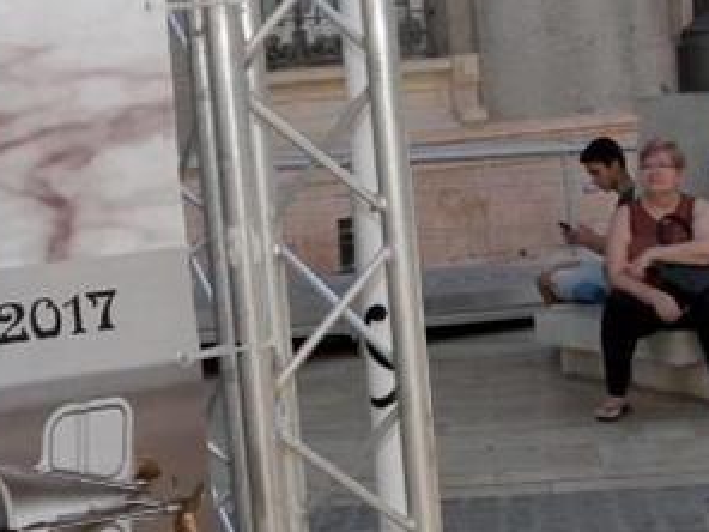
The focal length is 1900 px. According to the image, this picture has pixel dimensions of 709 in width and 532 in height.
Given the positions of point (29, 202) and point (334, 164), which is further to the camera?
point (334, 164)

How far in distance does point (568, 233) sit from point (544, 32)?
5.08 metres

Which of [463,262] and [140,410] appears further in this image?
[463,262]

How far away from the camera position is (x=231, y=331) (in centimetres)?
343

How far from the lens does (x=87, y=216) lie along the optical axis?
3139 mm

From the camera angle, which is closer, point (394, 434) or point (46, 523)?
point (46, 523)

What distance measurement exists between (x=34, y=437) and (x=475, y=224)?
11.4 metres

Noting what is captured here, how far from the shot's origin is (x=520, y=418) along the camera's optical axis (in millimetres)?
9242

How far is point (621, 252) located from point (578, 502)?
200cm

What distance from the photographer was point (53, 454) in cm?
314

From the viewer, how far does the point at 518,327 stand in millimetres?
12396

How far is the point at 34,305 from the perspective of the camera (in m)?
3.11

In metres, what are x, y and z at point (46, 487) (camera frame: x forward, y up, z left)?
(3.13, -0.37, 0.51)

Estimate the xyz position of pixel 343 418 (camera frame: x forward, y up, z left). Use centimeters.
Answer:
(942, -75, 6)

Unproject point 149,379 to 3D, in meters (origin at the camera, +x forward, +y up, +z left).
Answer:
(3.23, -0.19, 0.35)

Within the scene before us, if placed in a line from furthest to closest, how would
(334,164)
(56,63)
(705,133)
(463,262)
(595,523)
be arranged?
(463,262) > (705,133) > (595,523) > (334,164) > (56,63)

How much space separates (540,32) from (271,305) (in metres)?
11.7

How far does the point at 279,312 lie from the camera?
3576 millimetres

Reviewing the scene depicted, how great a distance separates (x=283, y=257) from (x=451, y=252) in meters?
10.5

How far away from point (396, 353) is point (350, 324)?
15 cm

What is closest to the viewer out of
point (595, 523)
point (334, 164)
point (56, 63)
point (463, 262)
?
point (56, 63)

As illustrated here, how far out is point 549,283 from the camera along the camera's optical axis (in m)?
10.4

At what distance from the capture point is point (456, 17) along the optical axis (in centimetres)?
1496
